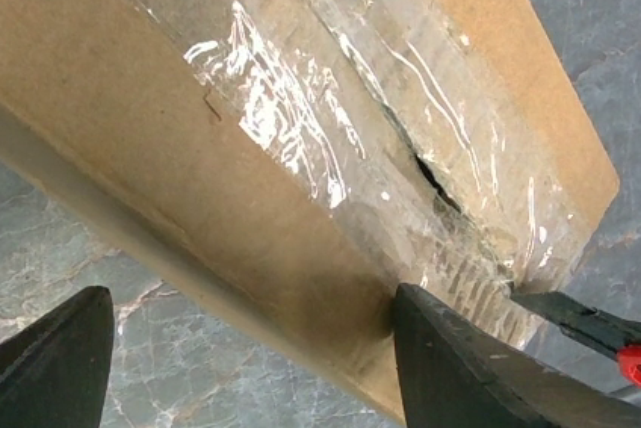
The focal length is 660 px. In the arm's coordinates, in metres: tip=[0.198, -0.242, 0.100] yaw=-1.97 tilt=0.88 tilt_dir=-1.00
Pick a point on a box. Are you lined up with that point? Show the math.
Box: at (227, 37)
Going straight down, the gripper lands at: (249, 302)
Offset right in the picture ≈ -0.021 m
Offset up in the picture ≈ 0.056 m
Picture right, in the arm's axes = (cos(yaw), sin(yaw)) = (cos(-1.97), sin(-1.97)) = (-0.389, -0.921)
Picture up, in the arm's axes = (-sin(yaw), cos(yaw)) = (0.921, -0.389)
Move = offset right * picture right + offset up * picture up = -0.021 * (-0.389, -0.921) + 0.056 * (0.921, -0.389) = (0.060, -0.002) m
Goal = tip + move = (0.198, -0.242) + (0.060, -0.002) = (0.258, -0.244) m
Distance to move = sqrt(0.060^2 + (-0.002)^2) = 0.060 m
Lined up (within 0.02 m)? 0.060 >= 0.02, so no
